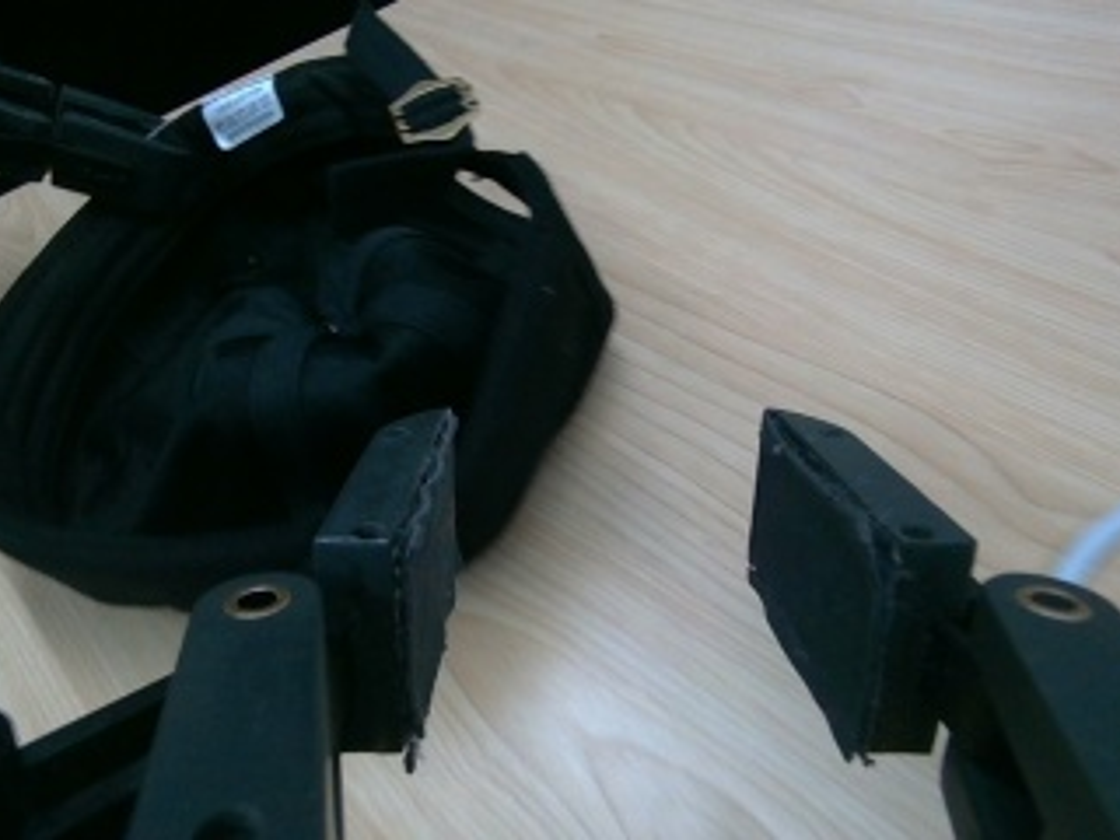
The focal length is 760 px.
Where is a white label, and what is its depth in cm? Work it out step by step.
Position in the image: (246, 113)
Edges: (211, 130), (274, 99)
Span in pixels = sqrt((274 - 211)**2 + (130 - 99)**2) = 70 px
Real span ~ 2.3 cm
Distance from the camera = focal length * real span / span in pixels = 760 * 2.3 / 70 = 25.0 cm
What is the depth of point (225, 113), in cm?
24.8
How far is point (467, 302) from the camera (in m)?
0.205
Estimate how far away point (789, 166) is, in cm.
30.4
